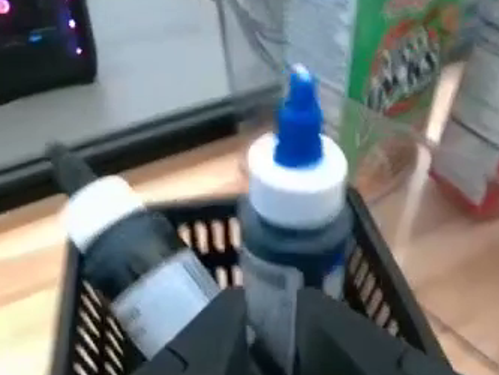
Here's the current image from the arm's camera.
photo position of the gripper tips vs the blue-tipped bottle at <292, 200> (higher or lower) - Lower
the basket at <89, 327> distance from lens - 16.6 centimeters
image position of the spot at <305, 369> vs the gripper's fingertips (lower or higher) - Lower
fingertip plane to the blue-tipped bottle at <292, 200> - 3.2 centimeters
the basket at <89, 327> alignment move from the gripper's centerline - Left by 5.8 centimeters, down by 3.4 centimeters
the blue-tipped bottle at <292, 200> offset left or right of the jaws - Right by 0.7 centimeters
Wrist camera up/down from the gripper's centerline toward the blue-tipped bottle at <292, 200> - Up
